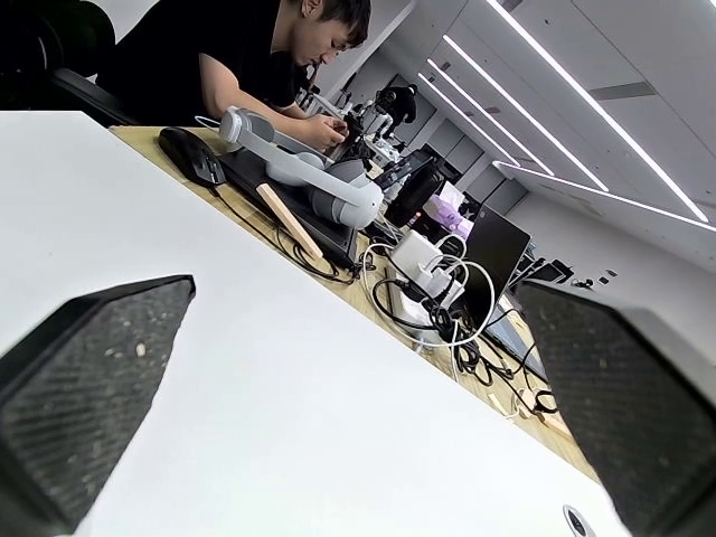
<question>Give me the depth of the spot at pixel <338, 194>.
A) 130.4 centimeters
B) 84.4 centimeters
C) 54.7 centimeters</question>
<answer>C) 54.7 centimeters</answer>
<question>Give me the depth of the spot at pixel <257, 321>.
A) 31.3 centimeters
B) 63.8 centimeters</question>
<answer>A) 31.3 centimeters</answer>
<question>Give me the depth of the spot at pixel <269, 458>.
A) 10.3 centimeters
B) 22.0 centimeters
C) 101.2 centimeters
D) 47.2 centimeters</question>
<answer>B) 22.0 centimeters</answer>
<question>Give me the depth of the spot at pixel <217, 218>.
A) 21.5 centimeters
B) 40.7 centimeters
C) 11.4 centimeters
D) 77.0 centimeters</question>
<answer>B) 40.7 centimeters</answer>
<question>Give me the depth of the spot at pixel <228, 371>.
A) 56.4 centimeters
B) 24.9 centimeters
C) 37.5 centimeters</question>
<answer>B) 24.9 centimeters</answer>
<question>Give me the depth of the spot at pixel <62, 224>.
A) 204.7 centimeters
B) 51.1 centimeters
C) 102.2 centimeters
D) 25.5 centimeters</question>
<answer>D) 25.5 centimeters</answer>
